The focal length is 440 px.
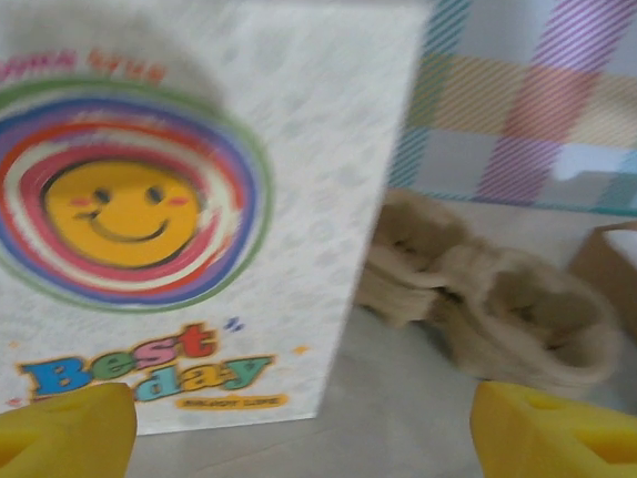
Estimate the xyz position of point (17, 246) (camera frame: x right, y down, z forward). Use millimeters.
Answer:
(-118, 3, 164)

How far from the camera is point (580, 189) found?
60.3 centimetres

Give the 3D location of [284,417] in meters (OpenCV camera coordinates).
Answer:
(-0.024, 0.124, 0.300)

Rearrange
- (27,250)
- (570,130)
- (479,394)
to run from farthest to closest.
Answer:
(570,130) > (27,250) > (479,394)

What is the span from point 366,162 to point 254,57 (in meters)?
0.061

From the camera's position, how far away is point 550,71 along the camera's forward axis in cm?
50.0

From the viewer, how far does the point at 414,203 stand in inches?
15.28

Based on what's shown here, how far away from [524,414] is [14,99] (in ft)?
0.513

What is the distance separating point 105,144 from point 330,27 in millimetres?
83

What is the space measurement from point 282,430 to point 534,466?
254 millimetres

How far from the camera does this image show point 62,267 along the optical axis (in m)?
0.175

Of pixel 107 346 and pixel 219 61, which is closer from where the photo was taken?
pixel 219 61

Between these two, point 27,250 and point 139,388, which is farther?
point 139,388

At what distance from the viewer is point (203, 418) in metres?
0.281

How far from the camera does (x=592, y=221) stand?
1.988 feet

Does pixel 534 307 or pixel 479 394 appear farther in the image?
pixel 534 307

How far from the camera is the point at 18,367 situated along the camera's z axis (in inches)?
8.31

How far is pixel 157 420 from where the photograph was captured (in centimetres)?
27.2

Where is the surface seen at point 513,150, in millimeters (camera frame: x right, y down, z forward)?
(246, -112, 561)

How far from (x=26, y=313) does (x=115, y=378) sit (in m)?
0.066

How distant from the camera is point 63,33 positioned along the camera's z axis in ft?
0.392

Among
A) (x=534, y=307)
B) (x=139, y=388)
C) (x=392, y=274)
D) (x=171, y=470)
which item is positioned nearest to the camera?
(x=139, y=388)

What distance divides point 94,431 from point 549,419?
78 mm
